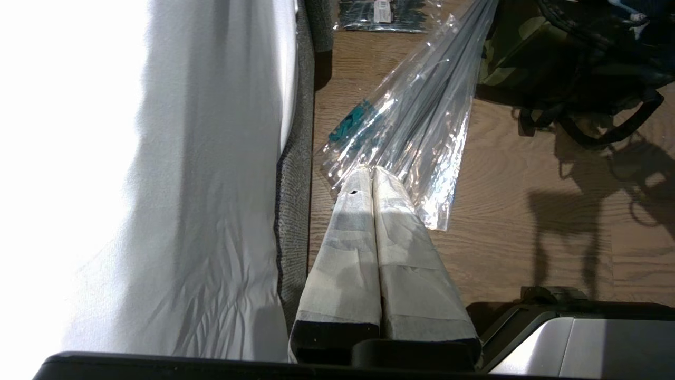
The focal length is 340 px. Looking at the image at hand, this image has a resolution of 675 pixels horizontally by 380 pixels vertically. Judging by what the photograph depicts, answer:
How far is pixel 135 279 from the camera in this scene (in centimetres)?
14.5

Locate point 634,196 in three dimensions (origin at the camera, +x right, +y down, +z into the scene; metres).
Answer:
(0.588, 0.008, 0.675)

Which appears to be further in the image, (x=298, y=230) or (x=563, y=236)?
(x=563, y=236)

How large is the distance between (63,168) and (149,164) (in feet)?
0.097

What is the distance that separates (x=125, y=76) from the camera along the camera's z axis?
14.2 centimetres

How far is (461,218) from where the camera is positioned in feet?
2.212

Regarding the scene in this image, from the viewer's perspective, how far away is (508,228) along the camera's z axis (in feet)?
2.202

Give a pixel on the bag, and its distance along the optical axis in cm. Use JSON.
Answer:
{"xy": [527, 53], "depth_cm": 56.8}

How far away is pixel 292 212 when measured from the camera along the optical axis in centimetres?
39.5

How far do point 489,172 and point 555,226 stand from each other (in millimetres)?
165

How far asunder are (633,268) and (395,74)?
0.599 m

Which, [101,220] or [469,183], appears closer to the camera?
[101,220]

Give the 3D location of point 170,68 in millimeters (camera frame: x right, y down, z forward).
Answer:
(-75, -56, 157)

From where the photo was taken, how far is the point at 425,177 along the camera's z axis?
0.666 metres

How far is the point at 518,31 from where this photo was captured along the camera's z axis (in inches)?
22.24

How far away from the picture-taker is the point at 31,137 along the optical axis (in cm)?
12.8

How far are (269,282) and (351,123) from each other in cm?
42.6

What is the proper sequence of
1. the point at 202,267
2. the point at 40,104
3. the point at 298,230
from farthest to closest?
the point at 298,230 → the point at 202,267 → the point at 40,104
